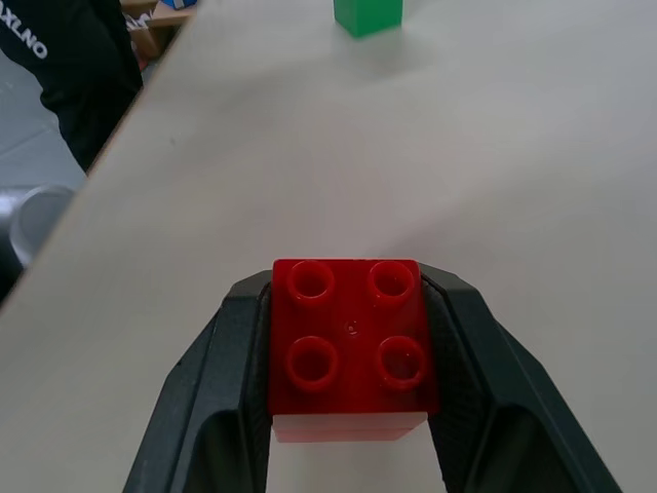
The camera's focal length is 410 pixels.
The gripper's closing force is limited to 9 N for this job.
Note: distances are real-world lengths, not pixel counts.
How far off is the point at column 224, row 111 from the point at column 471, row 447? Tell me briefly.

195 millimetres

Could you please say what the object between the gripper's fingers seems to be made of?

It seems to be made of plastic.

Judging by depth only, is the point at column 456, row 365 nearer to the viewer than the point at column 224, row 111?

yes

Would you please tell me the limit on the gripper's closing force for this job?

The gripper's closing force is limited to 9 N.

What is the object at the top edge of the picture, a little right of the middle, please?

A green block

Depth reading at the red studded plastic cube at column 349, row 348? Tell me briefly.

77 millimetres from the camera.

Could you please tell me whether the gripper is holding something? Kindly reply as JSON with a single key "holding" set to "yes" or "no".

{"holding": "yes"}

